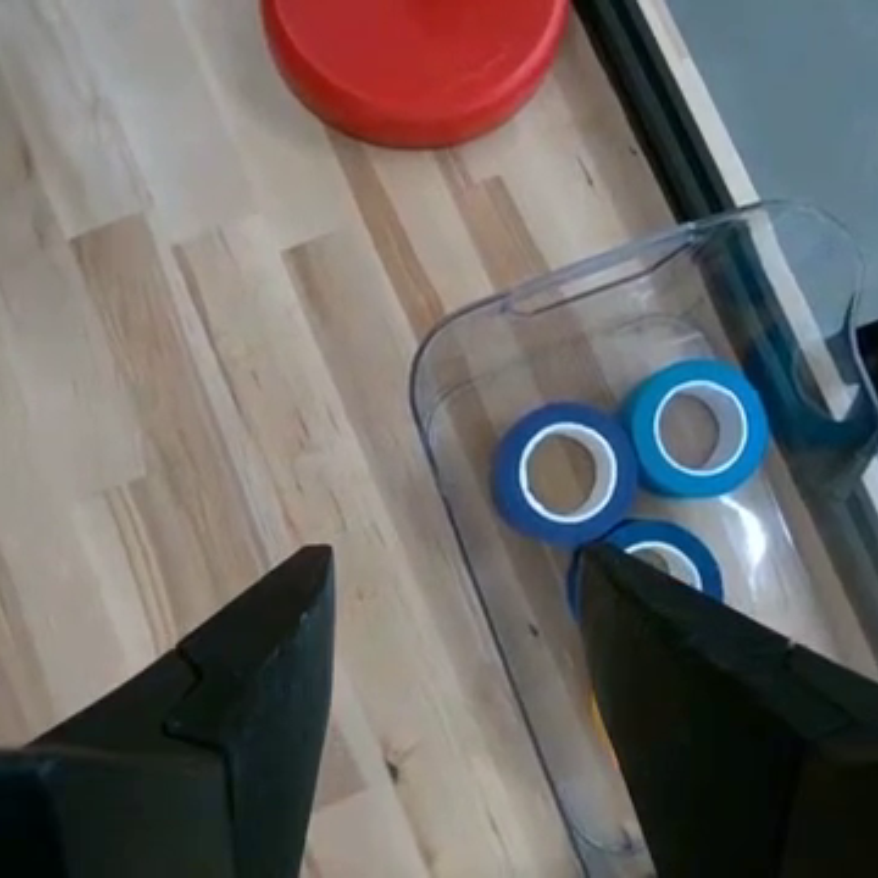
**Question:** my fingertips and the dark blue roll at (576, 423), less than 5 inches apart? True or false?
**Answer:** false

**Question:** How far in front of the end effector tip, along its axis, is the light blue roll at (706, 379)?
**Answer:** about 24.0 centimeters

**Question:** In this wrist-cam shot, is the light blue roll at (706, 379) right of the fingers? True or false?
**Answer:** true

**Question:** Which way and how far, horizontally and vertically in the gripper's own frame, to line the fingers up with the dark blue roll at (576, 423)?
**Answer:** right by 7.0 centimeters / down by 5.8 centimeters

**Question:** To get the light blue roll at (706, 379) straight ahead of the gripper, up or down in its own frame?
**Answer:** down

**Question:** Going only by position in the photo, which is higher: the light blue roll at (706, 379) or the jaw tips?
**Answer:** the light blue roll at (706, 379)

